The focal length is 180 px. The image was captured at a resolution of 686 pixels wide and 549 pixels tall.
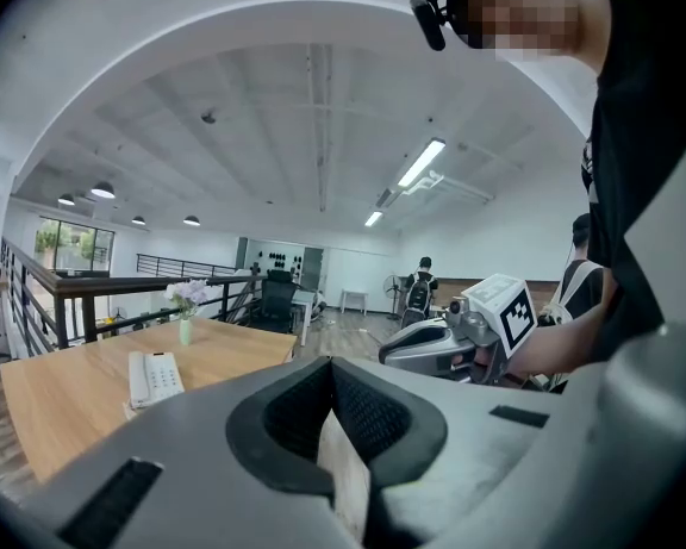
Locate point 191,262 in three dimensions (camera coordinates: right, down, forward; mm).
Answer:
(-5455, -416, 5236)

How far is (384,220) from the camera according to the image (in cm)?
562.3

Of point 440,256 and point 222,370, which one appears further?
point 440,256

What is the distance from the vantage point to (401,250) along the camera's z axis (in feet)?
19.505

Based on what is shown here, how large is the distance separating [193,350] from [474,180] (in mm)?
4226

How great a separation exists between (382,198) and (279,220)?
373.3 centimetres

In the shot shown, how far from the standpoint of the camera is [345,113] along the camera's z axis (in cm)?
206.2

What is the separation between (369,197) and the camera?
180.99 inches

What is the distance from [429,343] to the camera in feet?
0.678

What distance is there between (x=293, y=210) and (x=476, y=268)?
5.401m

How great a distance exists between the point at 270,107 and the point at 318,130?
0.827 metres

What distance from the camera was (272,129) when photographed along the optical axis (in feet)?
8.170

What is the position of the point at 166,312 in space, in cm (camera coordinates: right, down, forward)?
(-117.1, 26.4, 87.4)

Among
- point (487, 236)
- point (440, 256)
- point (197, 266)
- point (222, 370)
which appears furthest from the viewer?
point (197, 266)

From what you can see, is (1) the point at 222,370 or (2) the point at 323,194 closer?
(1) the point at 222,370

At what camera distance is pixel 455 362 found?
7.40 inches

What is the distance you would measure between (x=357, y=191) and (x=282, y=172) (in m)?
1.934

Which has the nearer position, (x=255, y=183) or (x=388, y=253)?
(x=255, y=183)

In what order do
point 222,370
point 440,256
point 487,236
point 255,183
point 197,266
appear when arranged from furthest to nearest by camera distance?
1. point 197,266
2. point 255,183
3. point 440,256
4. point 487,236
5. point 222,370

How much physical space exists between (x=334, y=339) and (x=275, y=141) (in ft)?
12.918

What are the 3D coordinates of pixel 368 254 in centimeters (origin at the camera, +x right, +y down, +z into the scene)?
(86.6, -68.2, 603.4)

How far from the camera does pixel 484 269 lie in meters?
2.621

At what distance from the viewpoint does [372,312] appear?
599.4 cm
